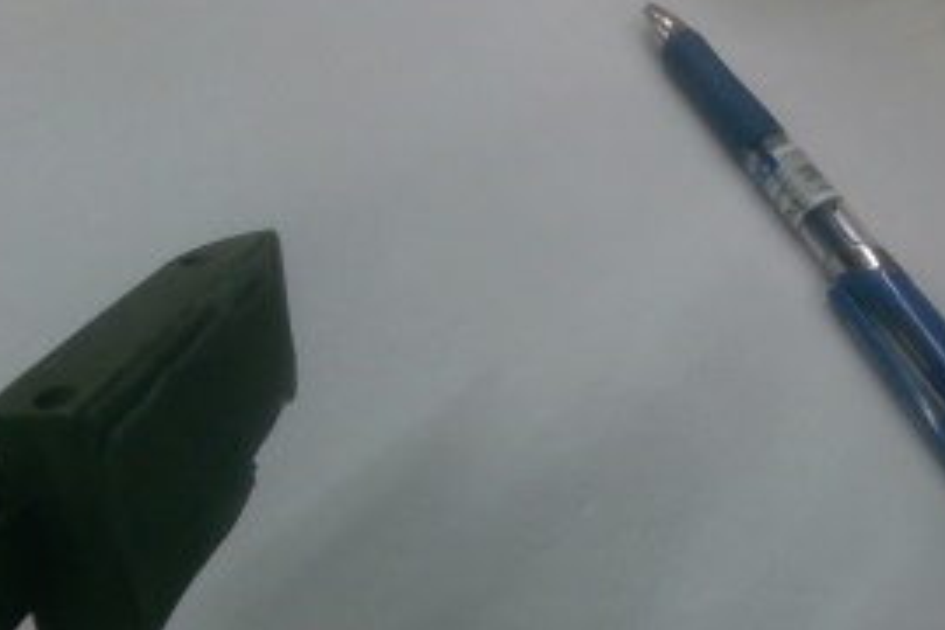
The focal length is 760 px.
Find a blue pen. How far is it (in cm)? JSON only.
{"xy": [897, 327], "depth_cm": 14.2}
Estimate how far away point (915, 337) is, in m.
0.14
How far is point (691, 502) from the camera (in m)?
0.13
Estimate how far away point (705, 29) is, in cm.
20.7
